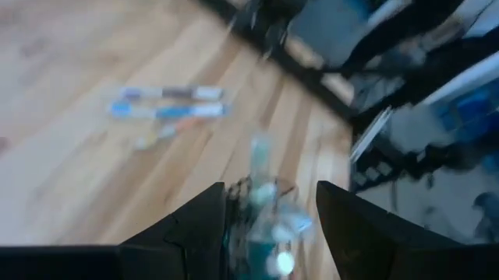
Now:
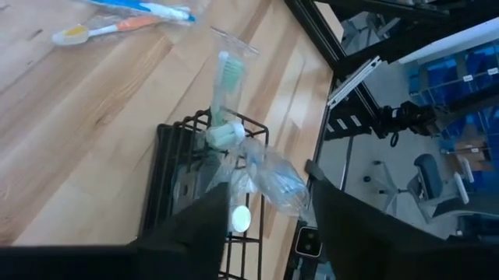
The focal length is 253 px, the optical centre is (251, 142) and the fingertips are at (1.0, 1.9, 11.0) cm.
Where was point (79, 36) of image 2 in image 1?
[151, 140]
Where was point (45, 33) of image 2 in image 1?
[130, 141]
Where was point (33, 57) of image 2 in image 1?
[123, 160]
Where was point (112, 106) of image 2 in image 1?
[175, 184]
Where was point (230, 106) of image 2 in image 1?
[264, 172]
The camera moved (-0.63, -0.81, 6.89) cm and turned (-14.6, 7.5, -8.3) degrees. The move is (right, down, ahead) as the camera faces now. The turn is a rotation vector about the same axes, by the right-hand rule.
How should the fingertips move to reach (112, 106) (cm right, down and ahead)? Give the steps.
Same point in image 1: (175, 184)
Lens distortion: small
With the camera's turn undone = (175, 184) rotated by (14.6, -7.5, 8.3) degrees = (137, 105)
Parallax in x = 137 - 112 = 25 px
Pixels from centre = 137 - 251 = -114 px
Depth = (focal length × move right - pixels from centre × move ahead) / parallax = (253 × (-0.63) - (-114) × 6.89) / 25 = (-159.39 - (-785.46)) / 25 = 626.07 / 25 = 25.0 cm
Right of the camera = (x - centre x) × depth / focal length = (112 - 251) × 25.0 / 253 = -13.7 cm
Down from the camera = (y - centre y) × depth / focal length = (106 - 142) × 25.0 / 253 = -3.6 cm
Offset = (right, down, depth) - fingertips = (-13.7, -3.6, 25.0) - (1.0, 1.9, 11.0) = (-14.7, -5.5, 14.0) cm
Is that point where the fingertips would close? no
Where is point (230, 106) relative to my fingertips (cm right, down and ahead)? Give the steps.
Same point in image 1: (264, 172)
Lens distortion: small
With the camera's turn undone = (264, 172) rotated by (14.6, -7.5, 8.3) degrees = (231, 106)
Parallax in x = 231 - 230 = 1 px, too small to triangulate
Depth by eye ≈ 18.3 cm
Right of the camera = (x - centre x) × depth / focal length = (230 - 251) × 18.3 / 253 = -1.5 cm
Down from the camera = (y - centre y) × depth / focal length = (106 - 142) × 18.3 / 253 = -2.6 cm
Offset = (right, down, depth) - fingertips = (-1.5, -2.6, 18.3) - (1.0, 1.9, 11.0) = (-2.5, -4.5, 7.3) cm
Is that point where the fingertips would close? no
